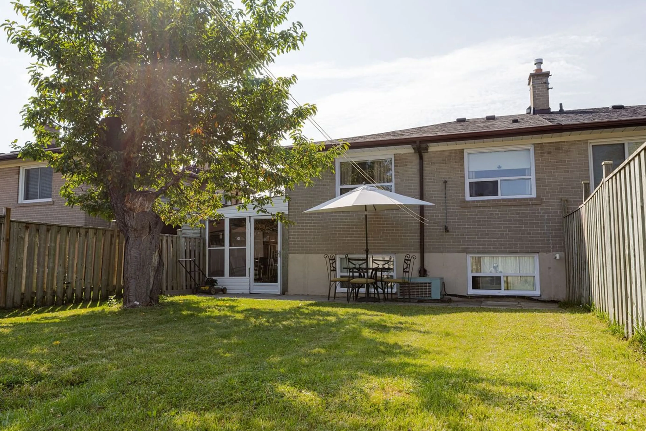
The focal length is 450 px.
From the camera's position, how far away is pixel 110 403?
2921 mm

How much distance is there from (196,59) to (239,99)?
3.67 ft

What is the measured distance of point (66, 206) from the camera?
14.5m

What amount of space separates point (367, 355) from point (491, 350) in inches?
51.1

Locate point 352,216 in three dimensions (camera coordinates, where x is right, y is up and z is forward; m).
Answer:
(0.83, -0.04, 12.77)

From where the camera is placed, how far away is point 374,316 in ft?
25.3

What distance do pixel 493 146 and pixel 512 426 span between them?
1033 centimetres

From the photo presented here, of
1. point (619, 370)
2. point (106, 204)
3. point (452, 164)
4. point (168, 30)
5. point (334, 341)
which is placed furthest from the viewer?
point (452, 164)

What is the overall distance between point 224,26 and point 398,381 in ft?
25.5

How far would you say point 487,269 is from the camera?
11731mm

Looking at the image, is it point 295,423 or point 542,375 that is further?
point 542,375

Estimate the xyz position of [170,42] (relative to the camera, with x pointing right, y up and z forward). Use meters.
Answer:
(-2.78, 3.14, 8.19)

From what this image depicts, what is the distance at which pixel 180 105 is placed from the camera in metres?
8.55

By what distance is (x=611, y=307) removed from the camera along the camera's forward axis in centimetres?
584

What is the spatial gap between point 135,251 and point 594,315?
8.14 metres

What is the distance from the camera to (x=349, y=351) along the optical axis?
15.3ft

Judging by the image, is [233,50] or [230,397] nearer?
[230,397]

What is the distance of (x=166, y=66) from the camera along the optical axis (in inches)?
326

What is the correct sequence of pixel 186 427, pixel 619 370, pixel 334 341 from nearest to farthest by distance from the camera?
pixel 186 427
pixel 619 370
pixel 334 341

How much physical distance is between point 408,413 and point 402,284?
29.2 ft

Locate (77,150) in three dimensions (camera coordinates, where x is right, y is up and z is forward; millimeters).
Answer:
(-4578, 1217, 8351)

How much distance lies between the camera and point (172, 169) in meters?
9.78

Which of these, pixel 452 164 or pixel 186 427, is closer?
pixel 186 427
